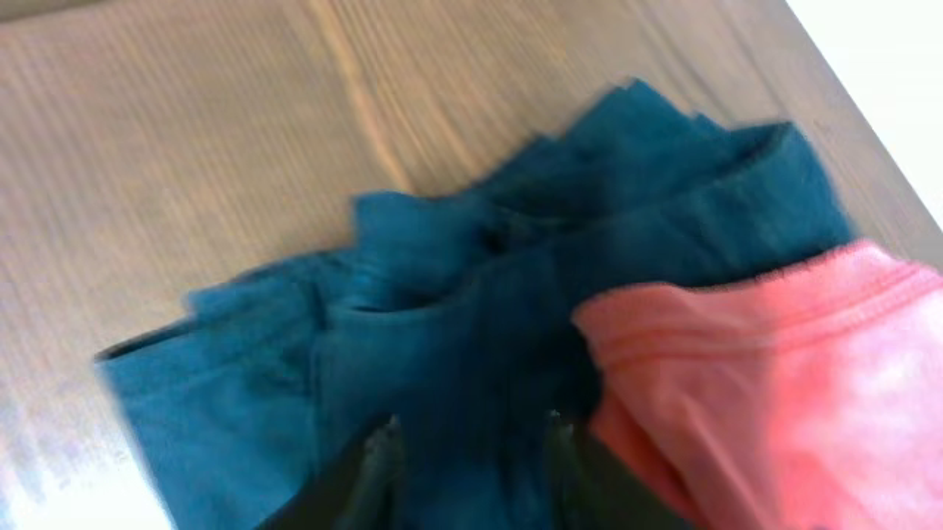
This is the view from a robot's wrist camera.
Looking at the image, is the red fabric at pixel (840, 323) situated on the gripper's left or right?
right
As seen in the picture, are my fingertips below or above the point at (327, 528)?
above
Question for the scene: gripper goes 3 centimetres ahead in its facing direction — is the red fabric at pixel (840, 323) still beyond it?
yes
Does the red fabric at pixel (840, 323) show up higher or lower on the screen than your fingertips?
higher
